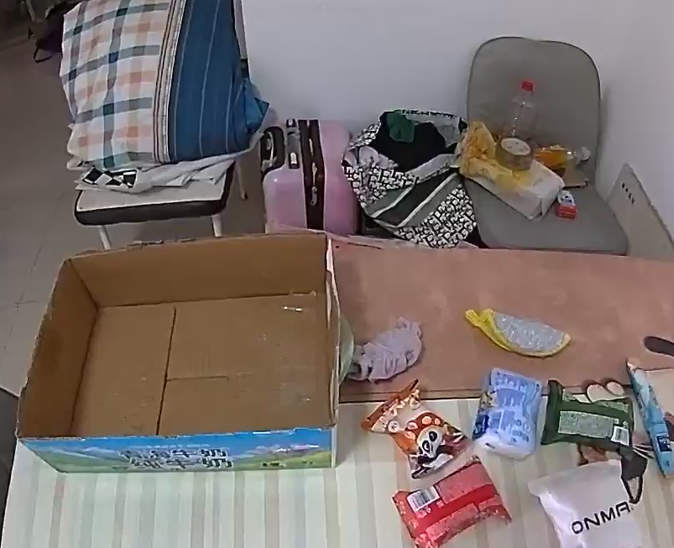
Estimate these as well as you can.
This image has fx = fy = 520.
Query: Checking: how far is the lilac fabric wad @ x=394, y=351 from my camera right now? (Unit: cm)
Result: Roughly 58.8 cm from the viewpoint.
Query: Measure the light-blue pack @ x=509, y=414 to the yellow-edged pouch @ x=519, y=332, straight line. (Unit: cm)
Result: It's about 11.9 cm.
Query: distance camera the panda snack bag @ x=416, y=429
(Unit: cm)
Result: The panda snack bag @ x=416, y=429 sits about 51.7 cm away.
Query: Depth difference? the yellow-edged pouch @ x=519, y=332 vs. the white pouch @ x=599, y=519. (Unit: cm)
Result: By about 17.7 cm.
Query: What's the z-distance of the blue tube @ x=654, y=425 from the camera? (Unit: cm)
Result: Around 53.9 cm.
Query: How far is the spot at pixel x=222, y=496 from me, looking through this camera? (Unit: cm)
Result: Looks like 50.3 cm.
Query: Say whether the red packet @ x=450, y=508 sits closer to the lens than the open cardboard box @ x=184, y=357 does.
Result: yes
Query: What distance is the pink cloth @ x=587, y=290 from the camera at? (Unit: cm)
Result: Around 70.0 cm.
